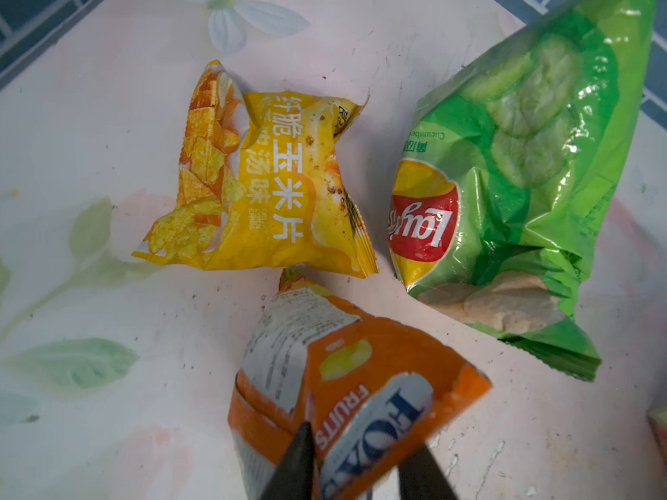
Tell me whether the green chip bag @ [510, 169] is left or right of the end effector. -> Right.
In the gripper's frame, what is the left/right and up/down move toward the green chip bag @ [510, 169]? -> 79 mm right / 60 mm up.
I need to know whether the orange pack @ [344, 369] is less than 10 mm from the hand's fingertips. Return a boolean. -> False
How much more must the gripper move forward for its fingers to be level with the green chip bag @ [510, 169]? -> 89 mm.
